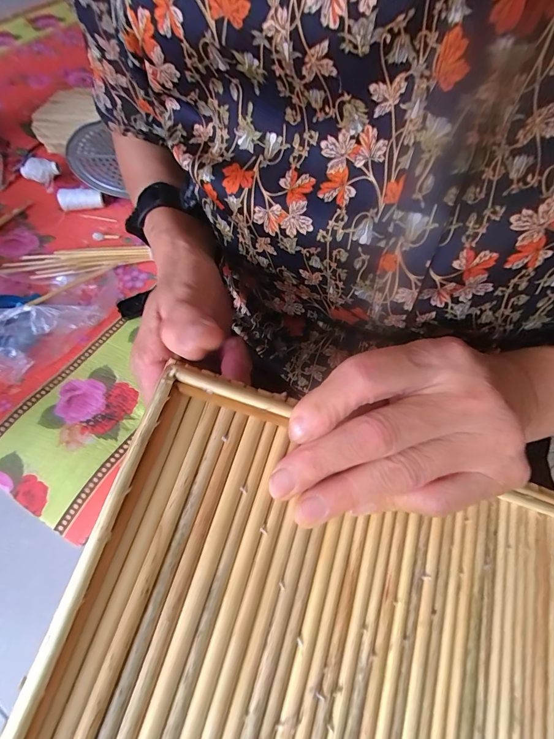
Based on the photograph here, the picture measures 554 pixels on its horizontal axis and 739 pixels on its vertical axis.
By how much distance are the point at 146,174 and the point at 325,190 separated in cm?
20.6

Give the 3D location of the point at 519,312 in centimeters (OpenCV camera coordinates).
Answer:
(13.6, -3.2, 19.3)

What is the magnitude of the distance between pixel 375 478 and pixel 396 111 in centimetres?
15.8

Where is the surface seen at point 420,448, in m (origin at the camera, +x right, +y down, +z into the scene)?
(0.063, 0.034, 0.151)

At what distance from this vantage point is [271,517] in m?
0.162

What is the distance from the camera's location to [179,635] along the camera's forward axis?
142 mm

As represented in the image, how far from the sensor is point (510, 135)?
0.144m

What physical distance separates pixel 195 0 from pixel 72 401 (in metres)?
0.667

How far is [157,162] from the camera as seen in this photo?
0.302 meters

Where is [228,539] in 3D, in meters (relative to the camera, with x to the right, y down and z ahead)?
(-0.022, 0.076, 0.155)

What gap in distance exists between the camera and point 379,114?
151 millimetres

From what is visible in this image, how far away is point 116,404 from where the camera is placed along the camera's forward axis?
0.667 metres

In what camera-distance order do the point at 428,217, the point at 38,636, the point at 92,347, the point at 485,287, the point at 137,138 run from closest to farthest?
the point at 428,217 → the point at 485,287 → the point at 137,138 → the point at 38,636 → the point at 92,347

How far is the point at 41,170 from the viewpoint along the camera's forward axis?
3.099ft

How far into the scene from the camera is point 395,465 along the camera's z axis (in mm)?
151

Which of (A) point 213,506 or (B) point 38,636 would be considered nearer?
(A) point 213,506

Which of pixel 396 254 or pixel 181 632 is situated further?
pixel 396 254

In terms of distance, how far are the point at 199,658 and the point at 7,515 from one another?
2.186ft

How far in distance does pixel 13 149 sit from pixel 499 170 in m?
1.406

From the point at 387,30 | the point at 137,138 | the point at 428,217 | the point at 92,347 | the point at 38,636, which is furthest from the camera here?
the point at 92,347

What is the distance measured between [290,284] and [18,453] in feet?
2.071

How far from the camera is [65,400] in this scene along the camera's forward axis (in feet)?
2.172

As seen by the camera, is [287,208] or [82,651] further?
[287,208]
